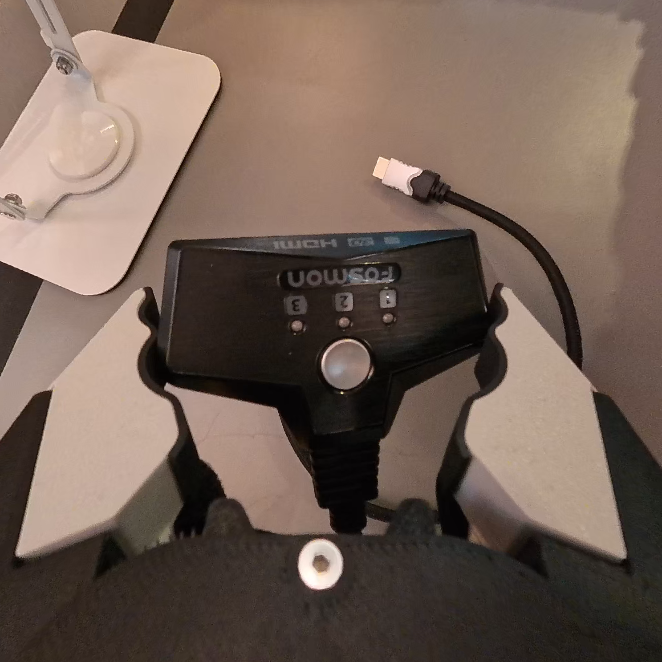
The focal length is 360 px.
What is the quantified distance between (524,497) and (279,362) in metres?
0.063

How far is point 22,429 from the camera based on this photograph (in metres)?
0.072

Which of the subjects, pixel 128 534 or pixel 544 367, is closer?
pixel 128 534

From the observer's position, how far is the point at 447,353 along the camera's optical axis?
4.33 inches

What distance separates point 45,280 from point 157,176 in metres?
0.123

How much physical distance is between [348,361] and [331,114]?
25.7 cm

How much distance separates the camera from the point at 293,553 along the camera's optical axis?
0.052 metres

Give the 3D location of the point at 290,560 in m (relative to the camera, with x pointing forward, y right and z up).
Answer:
(0.051, -0.006, -0.032)

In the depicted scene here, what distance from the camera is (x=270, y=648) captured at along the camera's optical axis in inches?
1.72

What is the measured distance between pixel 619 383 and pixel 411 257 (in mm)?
206

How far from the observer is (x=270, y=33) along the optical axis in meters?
0.300

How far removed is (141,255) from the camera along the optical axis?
277 millimetres

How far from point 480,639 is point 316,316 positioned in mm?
74

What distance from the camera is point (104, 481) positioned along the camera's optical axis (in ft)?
0.210

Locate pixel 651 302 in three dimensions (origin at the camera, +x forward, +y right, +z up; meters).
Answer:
(0.237, 0.207, 0.020)

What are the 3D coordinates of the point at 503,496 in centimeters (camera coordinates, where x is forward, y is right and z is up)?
(6.3, 2.9, -2.8)

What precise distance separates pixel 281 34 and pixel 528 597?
39.1 cm

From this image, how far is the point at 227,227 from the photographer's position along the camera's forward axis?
0.274 metres

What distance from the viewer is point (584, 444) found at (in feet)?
0.236
